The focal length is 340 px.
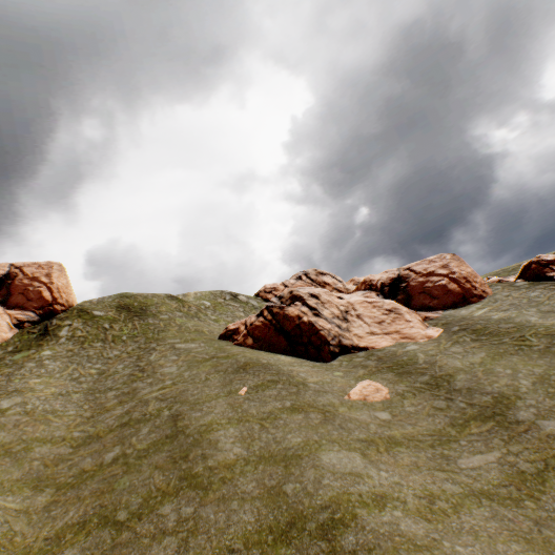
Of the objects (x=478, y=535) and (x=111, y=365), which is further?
(x=111, y=365)

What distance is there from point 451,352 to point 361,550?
15.5m

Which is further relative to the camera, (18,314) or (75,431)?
(18,314)

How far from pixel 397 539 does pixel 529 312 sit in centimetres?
2146

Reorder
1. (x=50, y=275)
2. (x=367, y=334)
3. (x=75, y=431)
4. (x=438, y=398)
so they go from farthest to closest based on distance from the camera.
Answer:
(x=50, y=275), (x=367, y=334), (x=75, y=431), (x=438, y=398)

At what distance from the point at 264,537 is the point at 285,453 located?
3577 mm

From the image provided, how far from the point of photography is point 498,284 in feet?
105

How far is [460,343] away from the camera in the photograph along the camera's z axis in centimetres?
2294

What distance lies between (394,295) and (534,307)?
1121 cm

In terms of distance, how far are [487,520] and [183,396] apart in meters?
15.3

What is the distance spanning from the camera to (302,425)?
15.8 m

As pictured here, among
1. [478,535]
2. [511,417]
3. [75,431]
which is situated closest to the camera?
[478,535]

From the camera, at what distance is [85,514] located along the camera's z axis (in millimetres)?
12611

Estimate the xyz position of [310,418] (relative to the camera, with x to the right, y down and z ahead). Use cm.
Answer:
(154, 677, 1645)

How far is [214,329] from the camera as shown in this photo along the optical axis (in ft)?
124

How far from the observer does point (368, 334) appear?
27.8 m

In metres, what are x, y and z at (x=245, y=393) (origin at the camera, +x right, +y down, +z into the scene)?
(-1.90, 6.74, 19.71)

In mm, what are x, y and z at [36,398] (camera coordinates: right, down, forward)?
(-16323, 8221, 22420)

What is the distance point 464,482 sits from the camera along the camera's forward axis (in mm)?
12310

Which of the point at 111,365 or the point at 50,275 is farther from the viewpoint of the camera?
the point at 50,275

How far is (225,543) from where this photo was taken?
34.0ft

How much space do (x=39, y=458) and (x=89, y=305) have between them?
2877 cm

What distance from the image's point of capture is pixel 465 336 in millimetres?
23622
